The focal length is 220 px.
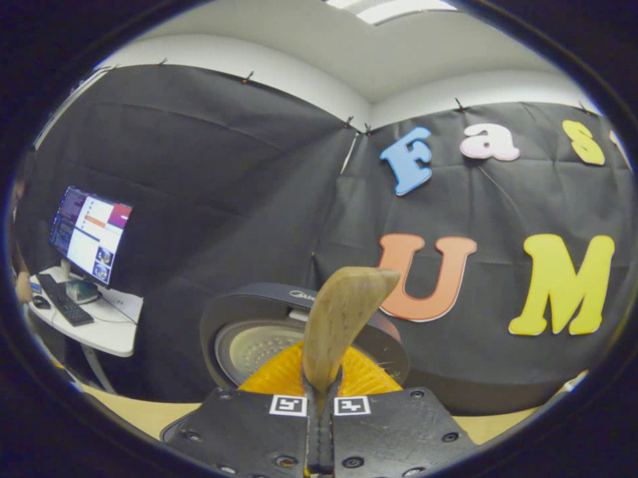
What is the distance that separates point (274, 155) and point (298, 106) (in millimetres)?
387

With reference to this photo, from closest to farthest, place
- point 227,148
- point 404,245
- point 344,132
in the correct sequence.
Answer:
point 404,245
point 227,148
point 344,132

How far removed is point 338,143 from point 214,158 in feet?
2.12

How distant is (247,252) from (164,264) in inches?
17.40

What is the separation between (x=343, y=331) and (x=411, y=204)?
2.559 feet

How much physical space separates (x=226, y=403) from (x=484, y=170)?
0.88 meters

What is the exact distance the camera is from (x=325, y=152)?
1.06 metres

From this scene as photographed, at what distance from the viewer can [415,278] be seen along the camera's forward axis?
0.64m

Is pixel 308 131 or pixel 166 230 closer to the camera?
pixel 166 230

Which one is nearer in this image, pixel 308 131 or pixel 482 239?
pixel 482 239

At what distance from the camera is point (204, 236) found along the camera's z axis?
87.3cm

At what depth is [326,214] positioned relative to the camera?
1023 millimetres

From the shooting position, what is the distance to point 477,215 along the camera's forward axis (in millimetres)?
556

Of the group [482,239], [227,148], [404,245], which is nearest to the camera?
[482,239]

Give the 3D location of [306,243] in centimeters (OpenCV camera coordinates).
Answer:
(-5.6, 2.3, 96.7)

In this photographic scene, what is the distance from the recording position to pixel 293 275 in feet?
3.03

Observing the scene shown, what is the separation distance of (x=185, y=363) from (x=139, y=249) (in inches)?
25.84

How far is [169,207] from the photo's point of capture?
845 millimetres

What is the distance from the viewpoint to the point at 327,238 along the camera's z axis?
0.96m

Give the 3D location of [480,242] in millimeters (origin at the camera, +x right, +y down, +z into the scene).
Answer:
(479, -2, 520)

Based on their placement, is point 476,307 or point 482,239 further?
point 482,239

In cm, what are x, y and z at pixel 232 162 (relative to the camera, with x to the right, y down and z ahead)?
(-41.0, -42.7, 93.5)

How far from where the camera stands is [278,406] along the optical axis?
0.06m
